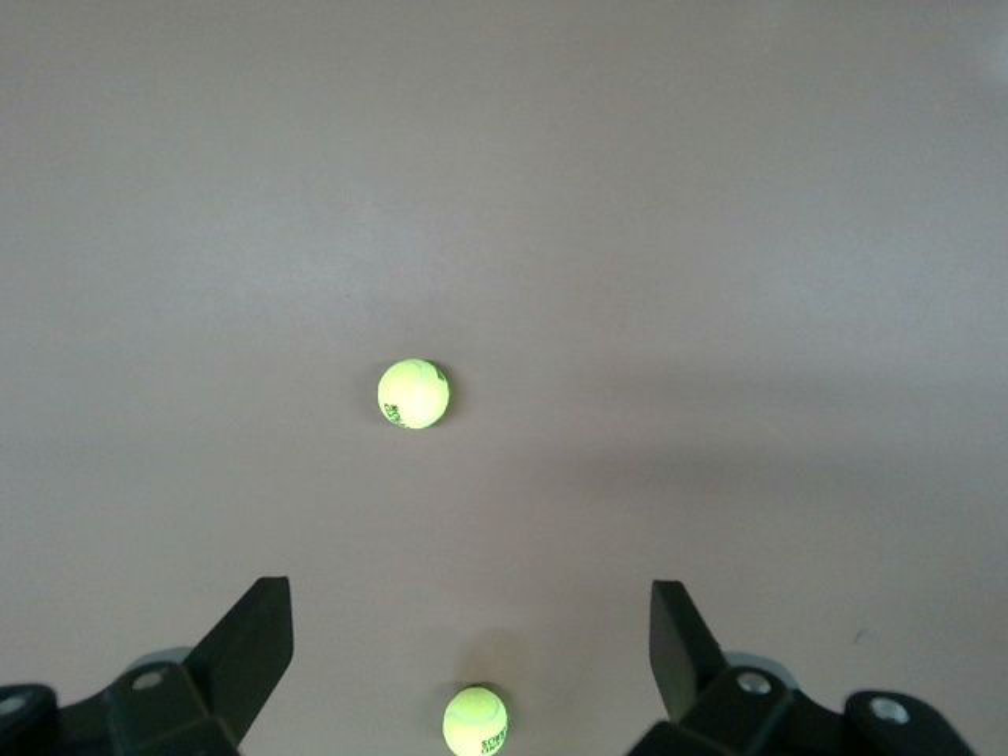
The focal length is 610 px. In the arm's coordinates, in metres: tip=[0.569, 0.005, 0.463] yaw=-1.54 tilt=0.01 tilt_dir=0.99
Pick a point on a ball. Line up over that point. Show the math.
Ball: pixel (411, 386)
Going straight down, the gripper lands at: (505, 408)
Offset right in the picture ≈ -0.087 m
Offset up in the picture ≈ 0.030 m
Picture right, in the arm's axes = (cos(yaw), sin(yaw)) = (cos(-1.54), sin(-1.54)) = (0.031, -1.000)
Picture up, in the arm's axes = (-sin(yaw), cos(yaw)) = (1.000, 0.031)
Move = offset right * picture right + offset up * picture up = -0.087 * (0.031, -1.000) + 0.030 * (1.000, 0.031) = (0.027, 0.088) m
Target = tip + move = (0.569, 0.005) + (0.027, 0.088) = (0.596, 0.093) m
Length of the move = sqrt(0.027^2 + 0.088^2) = 0.092 m
Already lined up (within 0.02 m)? 0.092 >= 0.02, so no
